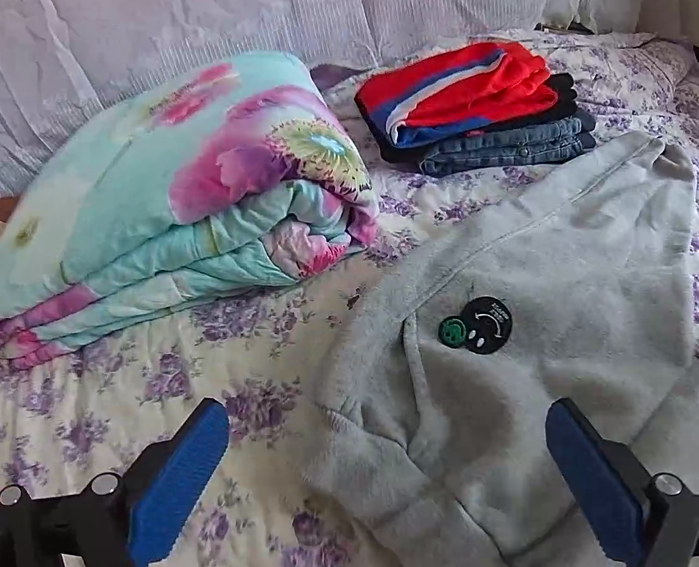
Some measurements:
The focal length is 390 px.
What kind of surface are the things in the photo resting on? They are resting on a bed covered with a pale sheet printed with purple flowers.
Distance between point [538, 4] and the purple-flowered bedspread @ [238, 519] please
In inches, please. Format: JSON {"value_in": 34.6}
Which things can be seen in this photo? There is a folded teal and pink floral comforter, a stack of folded clothes, a grey garment with round patches, a flowered sheet and two gripper fingers.
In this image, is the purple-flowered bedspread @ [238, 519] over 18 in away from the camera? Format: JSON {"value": false}
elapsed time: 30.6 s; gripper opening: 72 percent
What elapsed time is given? 30.6 s
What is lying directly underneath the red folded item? A stack of dark folded clothes, including blue denim, is under it.
